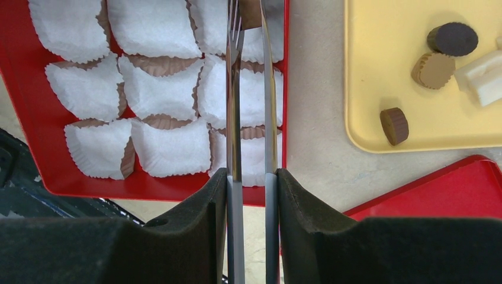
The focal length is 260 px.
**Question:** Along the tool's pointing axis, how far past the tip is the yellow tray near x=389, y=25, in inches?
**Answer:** About 5.4 in

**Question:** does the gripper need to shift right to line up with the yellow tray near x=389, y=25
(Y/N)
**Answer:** Y

